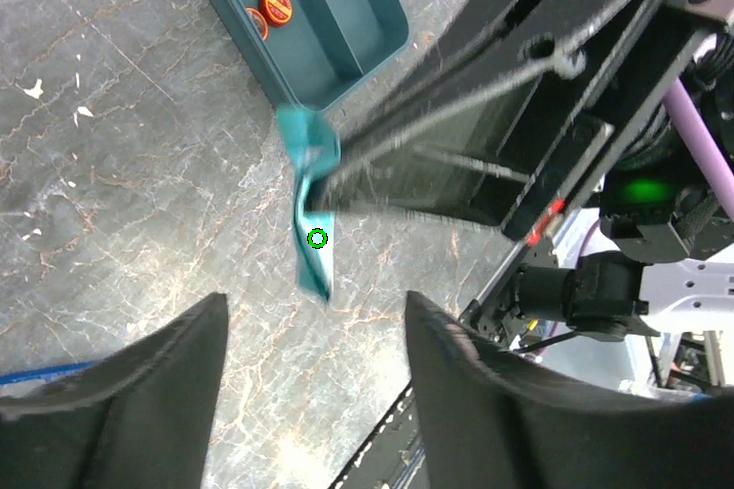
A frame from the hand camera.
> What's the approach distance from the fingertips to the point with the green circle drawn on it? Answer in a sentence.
The remaining forward travel before the fingers are even with the point with the green circle drawn on it is 1.2 centimetres.
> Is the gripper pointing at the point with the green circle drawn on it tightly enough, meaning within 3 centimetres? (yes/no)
Yes
